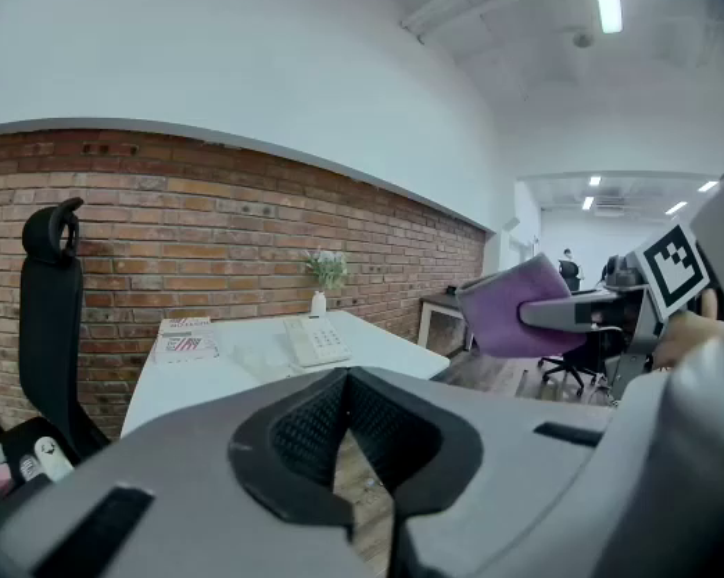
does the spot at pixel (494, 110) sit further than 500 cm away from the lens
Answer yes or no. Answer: no
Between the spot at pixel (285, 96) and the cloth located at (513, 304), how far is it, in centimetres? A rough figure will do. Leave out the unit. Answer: 93
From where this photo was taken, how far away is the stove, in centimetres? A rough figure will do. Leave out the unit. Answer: not in this picture
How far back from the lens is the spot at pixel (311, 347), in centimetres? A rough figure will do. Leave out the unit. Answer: 58
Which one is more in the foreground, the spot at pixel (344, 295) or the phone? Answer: phone
